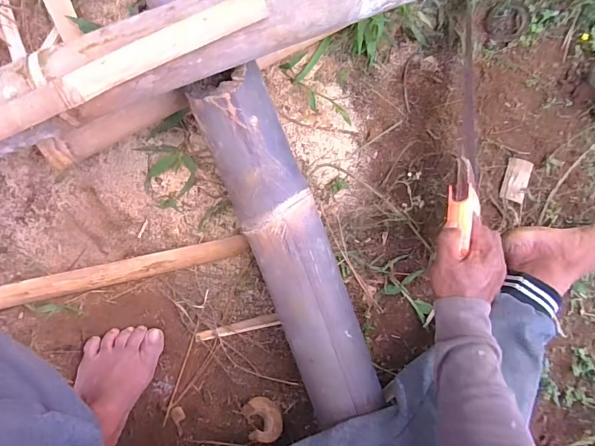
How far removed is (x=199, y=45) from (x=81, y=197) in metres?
0.31

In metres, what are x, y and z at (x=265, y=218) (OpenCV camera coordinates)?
(-0.039, -0.005, 0.481)

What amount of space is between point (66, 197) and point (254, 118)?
0.31 m

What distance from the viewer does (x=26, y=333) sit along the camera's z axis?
1.816ft

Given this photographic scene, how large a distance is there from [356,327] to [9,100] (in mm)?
468

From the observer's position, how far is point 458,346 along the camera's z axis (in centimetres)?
44.3

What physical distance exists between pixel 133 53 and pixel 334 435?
479mm

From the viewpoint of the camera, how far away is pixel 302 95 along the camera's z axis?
2.059ft

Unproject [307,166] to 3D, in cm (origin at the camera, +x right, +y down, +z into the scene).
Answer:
(1.4, -8.8, 62.1)

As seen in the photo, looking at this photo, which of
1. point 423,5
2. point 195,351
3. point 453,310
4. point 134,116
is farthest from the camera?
point 423,5

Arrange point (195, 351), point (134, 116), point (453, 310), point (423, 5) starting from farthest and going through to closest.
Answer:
point (423, 5) → point (195, 351) → point (134, 116) → point (453, 310)

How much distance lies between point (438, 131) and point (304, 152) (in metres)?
0.23

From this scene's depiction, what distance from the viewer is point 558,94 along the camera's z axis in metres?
0.69

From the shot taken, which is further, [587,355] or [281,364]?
[587,355]

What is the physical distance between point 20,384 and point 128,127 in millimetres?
350

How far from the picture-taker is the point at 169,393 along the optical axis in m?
0.58

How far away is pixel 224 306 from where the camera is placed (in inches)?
23.49

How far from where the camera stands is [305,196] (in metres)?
0.49

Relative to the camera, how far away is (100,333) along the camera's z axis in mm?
568

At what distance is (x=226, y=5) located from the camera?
0.39 metres

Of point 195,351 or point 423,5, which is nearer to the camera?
point 195,351

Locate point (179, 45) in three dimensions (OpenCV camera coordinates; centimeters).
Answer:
(-11.5, -17.4, 38.4)
